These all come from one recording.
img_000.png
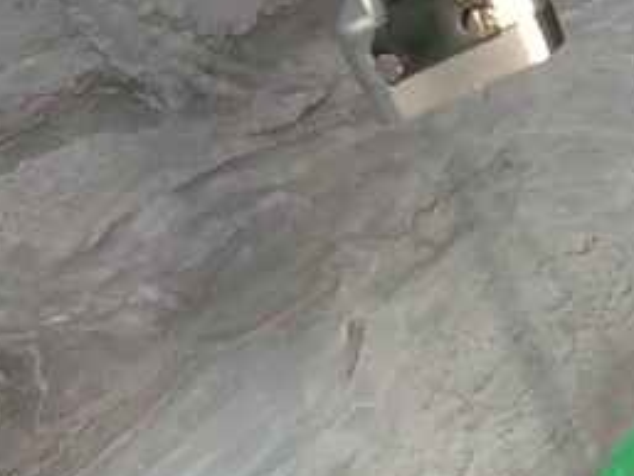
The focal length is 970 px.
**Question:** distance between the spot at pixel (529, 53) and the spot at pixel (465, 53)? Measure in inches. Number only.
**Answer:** 0.5

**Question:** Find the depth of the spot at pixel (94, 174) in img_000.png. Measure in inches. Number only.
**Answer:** 14.4

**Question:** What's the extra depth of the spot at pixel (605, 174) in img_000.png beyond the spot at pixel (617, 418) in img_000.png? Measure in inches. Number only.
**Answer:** 3.0

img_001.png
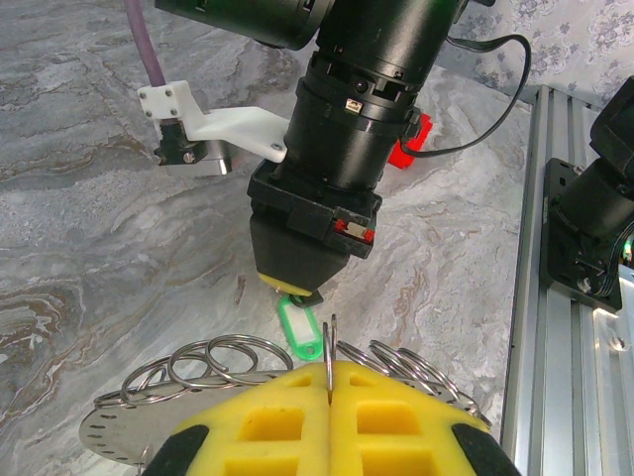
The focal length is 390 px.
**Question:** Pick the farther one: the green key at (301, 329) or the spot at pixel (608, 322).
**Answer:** spot at pixel (608, 322)

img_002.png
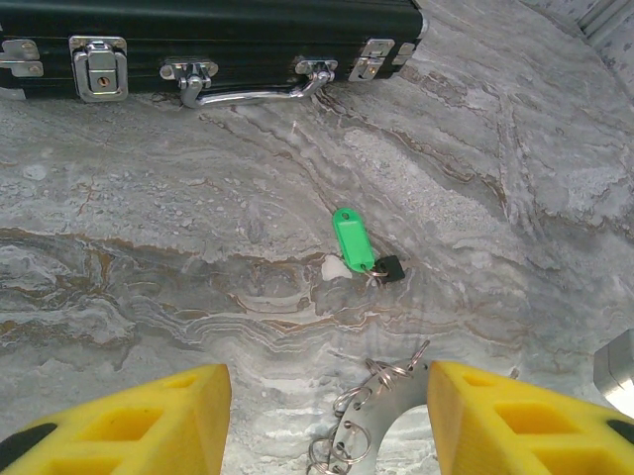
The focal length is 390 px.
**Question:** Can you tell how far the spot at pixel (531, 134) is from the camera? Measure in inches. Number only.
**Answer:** 17.0

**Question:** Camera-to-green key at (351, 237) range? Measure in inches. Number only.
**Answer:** 10.5

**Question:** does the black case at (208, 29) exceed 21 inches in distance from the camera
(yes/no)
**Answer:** No.

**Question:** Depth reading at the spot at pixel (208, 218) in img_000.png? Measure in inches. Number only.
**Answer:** 13.7

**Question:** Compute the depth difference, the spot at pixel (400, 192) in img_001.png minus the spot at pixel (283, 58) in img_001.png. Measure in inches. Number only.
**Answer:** -4.3

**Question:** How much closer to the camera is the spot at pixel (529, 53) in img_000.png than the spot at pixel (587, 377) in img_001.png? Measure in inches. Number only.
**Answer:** 4.0

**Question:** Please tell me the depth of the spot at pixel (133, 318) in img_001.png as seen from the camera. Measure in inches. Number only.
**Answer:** 9.6

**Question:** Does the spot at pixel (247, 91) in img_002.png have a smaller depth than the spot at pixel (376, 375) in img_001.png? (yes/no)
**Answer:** No.

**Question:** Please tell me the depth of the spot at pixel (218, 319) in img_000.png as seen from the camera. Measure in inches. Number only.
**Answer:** 12.3

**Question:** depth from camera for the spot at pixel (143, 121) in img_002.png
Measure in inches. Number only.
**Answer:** 9.8

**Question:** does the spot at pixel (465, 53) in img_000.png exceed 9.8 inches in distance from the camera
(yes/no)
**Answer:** No.

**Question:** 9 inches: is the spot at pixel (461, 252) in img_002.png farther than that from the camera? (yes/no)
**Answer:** Yes.

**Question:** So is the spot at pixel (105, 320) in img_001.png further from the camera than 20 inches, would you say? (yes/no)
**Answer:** No.

